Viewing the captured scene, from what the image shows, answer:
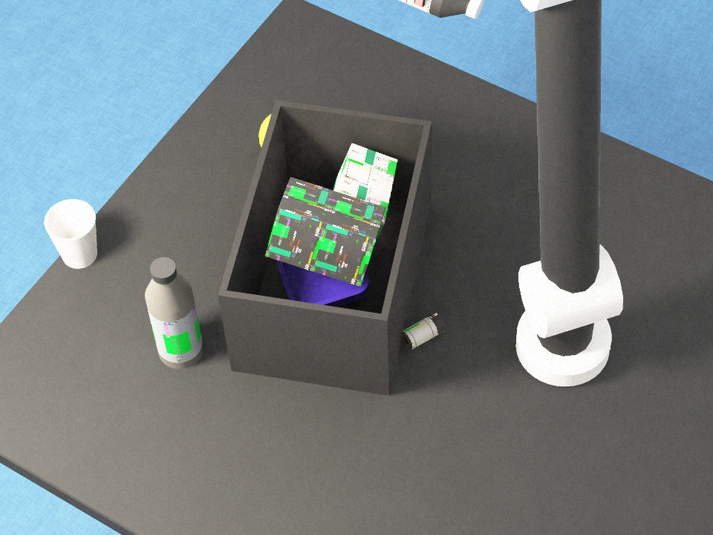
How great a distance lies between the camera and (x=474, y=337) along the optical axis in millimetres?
2079

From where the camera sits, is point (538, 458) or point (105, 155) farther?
point (105, 155)

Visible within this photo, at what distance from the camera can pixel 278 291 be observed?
2.124m

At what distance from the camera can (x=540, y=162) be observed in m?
1.809

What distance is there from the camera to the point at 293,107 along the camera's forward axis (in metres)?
2.080

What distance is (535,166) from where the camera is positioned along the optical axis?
87.82 inches

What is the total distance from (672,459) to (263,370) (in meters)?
0.507

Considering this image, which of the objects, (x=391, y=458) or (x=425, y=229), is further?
(x=425, y=229)

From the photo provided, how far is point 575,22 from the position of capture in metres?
1.652

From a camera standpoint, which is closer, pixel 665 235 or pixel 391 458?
pixel 391 458

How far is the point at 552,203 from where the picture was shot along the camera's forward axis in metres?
1.829

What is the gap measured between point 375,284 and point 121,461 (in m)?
0.396

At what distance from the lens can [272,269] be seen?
84.41 inches

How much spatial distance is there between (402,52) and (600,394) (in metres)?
0.611

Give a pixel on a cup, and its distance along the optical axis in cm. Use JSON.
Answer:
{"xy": [73, 232], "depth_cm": 216.5}

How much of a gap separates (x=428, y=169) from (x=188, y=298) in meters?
0.358

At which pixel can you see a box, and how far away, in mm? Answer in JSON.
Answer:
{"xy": [324, 231], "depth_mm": 1944}

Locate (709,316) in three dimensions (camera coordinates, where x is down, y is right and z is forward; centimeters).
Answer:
(6.1, 44.5, 208.7)

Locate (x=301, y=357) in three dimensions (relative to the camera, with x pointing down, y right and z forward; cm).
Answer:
(10.8, -6.7, 200.0)
